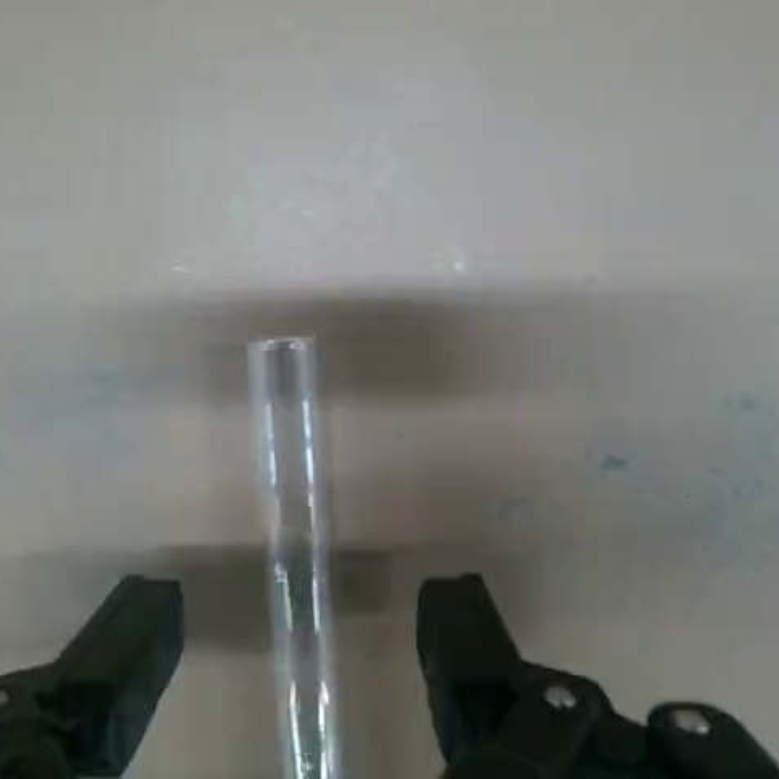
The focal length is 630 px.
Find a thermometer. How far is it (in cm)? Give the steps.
Location: (296, 542)
Opposite edges: (270, 560), (328, 556)
Size in the image = sqrt((328 - 270)**2 + (560 - 556)**2) = 58 px
Physical size ~ 1.7 cm
Distance = focal length * physical size / size in the image = 630 * 1.7 / 58 = 18.5 cm
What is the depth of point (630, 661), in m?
0.19
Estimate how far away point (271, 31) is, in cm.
16.0
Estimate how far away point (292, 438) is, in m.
0.18
